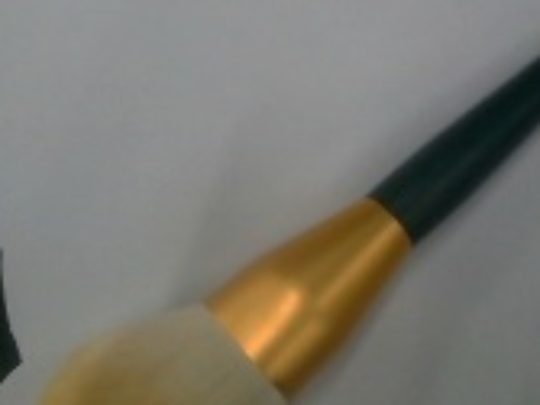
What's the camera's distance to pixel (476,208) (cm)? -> 18.0
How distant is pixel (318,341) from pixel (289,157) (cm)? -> 5.0
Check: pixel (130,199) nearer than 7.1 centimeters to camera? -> Nope
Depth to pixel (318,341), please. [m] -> 0.154
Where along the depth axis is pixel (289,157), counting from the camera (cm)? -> 18.1
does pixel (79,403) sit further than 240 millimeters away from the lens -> Nope
